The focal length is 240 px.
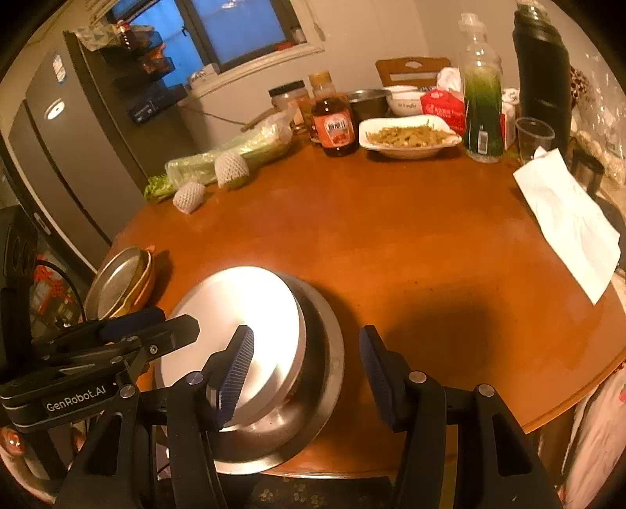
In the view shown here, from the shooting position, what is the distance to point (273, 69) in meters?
1.00

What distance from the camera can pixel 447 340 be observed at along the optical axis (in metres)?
0.15

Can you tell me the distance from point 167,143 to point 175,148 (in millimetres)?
73

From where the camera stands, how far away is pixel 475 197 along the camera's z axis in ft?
0.75

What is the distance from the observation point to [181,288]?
273 mm

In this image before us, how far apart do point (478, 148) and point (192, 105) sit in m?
1.52

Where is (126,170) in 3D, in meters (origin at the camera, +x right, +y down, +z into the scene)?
(-0.767, -0.406, 0.739)

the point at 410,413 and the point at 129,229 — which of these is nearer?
the point at 410,413

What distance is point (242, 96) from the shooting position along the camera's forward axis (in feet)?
3.67

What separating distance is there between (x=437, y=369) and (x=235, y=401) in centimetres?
13.0

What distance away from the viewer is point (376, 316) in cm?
17.9

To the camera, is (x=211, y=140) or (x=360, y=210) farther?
(x=211, y=140)

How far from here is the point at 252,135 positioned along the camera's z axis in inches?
15.52

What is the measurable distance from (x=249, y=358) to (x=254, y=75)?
1.48 meters

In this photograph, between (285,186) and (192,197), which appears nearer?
(285,186)

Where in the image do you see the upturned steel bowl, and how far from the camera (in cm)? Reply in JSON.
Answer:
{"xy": [313, 376], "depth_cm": 12.1}

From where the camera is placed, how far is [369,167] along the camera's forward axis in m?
0.33

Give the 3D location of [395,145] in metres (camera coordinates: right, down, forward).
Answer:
(0.136, -0.192, 0.327)
